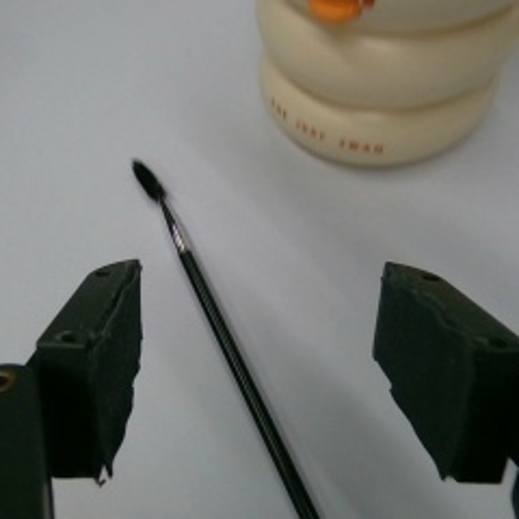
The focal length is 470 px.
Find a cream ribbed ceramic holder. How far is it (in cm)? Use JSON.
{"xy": [381, 78], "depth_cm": 15.9}
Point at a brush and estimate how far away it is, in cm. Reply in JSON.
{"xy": [293, 481], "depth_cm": 15.0}
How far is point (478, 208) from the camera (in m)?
0.189
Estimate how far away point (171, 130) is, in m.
0.233
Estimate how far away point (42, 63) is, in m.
0.274
